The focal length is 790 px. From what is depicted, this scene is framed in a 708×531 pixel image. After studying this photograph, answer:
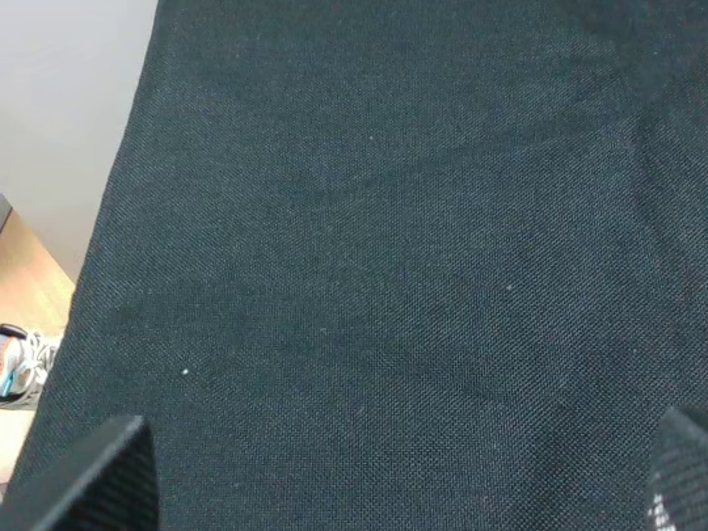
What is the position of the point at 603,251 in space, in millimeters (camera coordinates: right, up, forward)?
(131, 8, 414)

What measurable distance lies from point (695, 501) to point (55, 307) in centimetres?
142.4

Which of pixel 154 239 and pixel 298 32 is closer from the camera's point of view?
pixel 154 239

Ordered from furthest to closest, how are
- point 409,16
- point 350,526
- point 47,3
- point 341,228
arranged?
point 47,3 > point 409,16 > point 341,228 > point 350,526

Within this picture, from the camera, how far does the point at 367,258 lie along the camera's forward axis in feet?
1.394

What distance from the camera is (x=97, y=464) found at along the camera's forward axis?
10.0 cm

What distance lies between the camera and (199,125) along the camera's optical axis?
0.489 meters

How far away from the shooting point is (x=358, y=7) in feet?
1.749

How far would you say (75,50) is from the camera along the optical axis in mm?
925

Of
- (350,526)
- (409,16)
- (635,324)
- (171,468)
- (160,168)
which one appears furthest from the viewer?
(409,16)

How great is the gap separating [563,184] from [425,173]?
0.077 m

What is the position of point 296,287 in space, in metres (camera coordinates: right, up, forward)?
(-0.030, -0.012, 0.419)

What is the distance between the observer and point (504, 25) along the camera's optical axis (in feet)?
1.674

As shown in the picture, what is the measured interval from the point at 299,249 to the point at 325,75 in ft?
0.432

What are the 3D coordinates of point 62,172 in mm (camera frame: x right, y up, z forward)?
(-397, 127, 1104)

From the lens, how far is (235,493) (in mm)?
363

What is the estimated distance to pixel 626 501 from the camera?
0.110m

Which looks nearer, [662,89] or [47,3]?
[662,89]

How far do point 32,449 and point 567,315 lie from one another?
26.7cm

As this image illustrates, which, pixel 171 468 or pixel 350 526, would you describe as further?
pixel 350 526

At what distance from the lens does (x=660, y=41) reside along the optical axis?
489mm

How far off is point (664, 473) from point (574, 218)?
342 millimetres

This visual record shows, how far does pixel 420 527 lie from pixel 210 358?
133 millimetres
